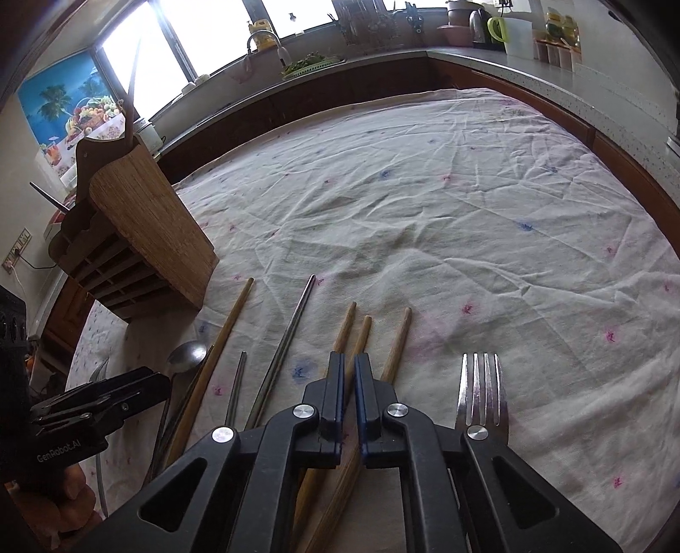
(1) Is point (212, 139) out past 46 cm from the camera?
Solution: yes
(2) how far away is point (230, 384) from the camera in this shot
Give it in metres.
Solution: 0.142 m
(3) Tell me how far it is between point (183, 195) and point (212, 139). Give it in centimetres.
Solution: 91.7 cm
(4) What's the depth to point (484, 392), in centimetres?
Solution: 10.0 cm
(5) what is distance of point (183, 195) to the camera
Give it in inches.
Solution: 15.6 in
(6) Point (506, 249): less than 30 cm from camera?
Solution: yes
